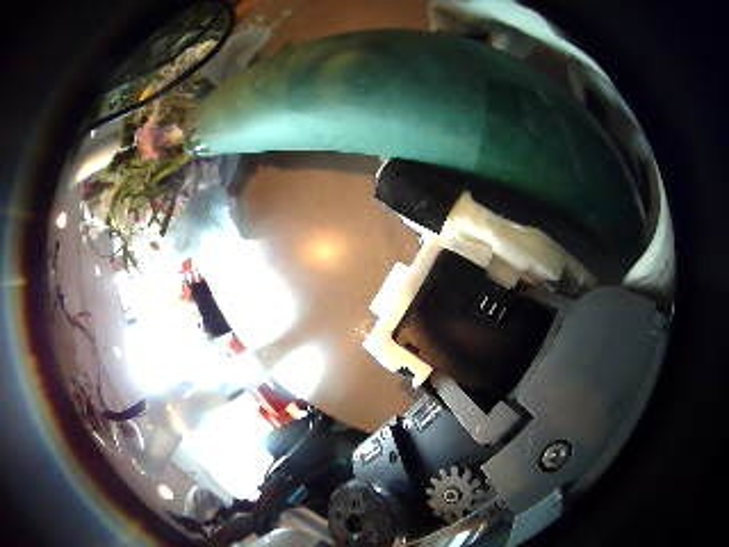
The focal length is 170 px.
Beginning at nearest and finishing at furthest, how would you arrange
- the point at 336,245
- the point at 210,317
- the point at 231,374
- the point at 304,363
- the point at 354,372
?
the point at 336,245 < the point at 354,372 < the point at 304,363 < the point at 231,374 < the point at 210,317

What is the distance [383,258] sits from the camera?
7.9 centimetres

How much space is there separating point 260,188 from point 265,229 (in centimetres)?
3.3

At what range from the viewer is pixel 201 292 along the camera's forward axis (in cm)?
79.0

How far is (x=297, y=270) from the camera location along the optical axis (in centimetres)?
11.6

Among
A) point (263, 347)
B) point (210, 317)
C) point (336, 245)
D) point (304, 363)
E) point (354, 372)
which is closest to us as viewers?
point (336, 245)

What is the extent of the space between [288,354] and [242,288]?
0.100 m

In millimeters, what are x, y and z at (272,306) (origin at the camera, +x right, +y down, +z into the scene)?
(-86, 37, 157)

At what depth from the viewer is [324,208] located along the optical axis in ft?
0.288

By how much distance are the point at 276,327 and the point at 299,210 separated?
0.130 m

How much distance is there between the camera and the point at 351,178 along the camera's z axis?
75mm

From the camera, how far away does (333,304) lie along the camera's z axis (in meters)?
0.107

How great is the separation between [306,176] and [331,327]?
0.098 meters

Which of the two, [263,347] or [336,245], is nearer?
[336,245]

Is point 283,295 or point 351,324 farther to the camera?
point 283,295

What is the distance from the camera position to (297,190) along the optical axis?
95 millimetres

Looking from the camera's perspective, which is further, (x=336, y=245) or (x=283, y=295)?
(x=283, y=295)

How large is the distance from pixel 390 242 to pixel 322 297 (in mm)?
60

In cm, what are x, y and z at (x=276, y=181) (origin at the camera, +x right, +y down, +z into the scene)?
(-5.6, -6.0, 10.3)

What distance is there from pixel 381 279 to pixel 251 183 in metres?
0.132

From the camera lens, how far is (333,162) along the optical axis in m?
0.077

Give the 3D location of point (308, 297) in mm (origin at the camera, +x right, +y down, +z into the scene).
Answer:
(-36, 20, 119)

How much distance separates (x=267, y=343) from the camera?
20.3cm
